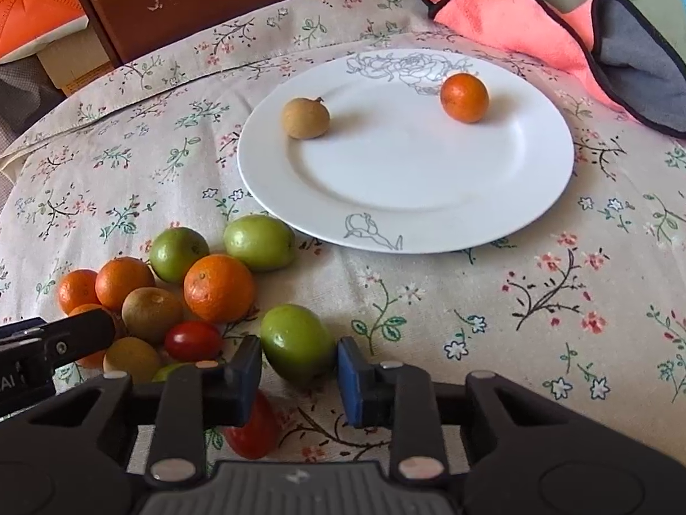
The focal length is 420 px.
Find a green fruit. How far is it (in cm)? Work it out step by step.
Pixel: (297, 342)
Edge pixels: (272, 308), (320, 377)
Size in pixels = √((320 − 272)² + (377 − 308)²) = 84 px
Actual size ≈ 3.4 cm
Depth = focal length × actual size / size in pixels = 420 × 3.4 / 84 = 17.0 cm
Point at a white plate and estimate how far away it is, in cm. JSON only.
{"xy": [517, 206], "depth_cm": 18.3}
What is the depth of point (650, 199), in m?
0.18
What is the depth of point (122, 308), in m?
0.19
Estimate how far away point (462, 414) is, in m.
0.09
